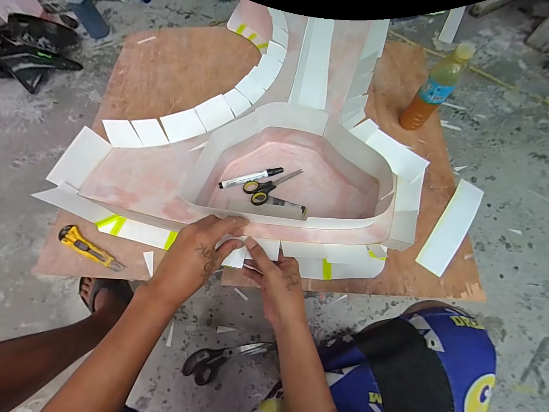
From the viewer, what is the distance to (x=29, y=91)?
0.991 meters

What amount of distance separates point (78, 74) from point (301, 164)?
114.2 centimetres

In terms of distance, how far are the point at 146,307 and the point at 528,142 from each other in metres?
1.359

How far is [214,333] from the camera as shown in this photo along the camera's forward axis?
686 mm

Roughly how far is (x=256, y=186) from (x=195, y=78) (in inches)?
17.16

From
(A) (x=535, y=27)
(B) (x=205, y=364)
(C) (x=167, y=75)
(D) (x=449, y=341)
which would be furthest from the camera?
(A) (x=535, y=27)

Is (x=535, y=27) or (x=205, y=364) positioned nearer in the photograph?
(x=205, y=364)

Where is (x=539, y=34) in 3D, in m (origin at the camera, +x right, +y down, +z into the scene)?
(1.219, -0.787, 1.103)

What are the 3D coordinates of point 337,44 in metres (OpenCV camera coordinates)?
(0.152, -0.390, 0.581)

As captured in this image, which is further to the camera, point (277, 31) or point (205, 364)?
point (205, 364)

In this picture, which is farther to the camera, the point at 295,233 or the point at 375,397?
the point at 295,233

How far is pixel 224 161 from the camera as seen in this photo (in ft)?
1.663

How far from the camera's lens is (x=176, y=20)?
1.184 meters

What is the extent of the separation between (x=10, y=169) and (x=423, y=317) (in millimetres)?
1305

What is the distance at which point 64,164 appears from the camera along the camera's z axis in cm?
40.1

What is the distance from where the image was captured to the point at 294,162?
0.554 m

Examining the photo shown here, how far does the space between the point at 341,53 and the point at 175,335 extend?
33.84 inches

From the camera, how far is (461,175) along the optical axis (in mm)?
877

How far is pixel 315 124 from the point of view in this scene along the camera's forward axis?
18.85 inches

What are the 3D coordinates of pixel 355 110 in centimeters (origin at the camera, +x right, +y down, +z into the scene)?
(16.6, -19.7, 49.4)

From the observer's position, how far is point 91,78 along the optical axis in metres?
1.049

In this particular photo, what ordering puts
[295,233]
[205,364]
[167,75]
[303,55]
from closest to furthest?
[295,233] < [303,55] < [205,364] < [167,75]

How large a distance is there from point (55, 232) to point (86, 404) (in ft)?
1.471
